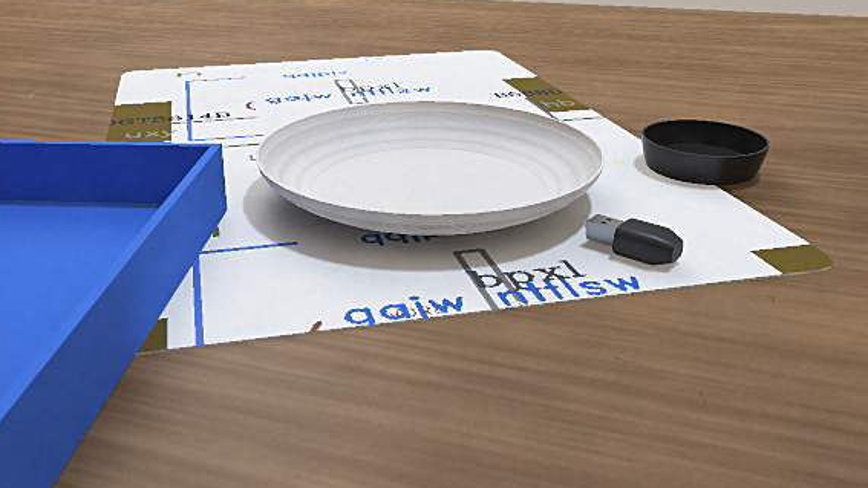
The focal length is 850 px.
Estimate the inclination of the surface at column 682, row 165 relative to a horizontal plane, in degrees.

77°.

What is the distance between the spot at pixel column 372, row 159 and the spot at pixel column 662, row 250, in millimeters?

142 mm.

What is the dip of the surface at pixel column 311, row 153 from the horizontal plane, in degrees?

30°.

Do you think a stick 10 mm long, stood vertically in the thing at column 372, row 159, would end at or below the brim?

Yes.

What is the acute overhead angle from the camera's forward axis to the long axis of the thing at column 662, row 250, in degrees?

53°.

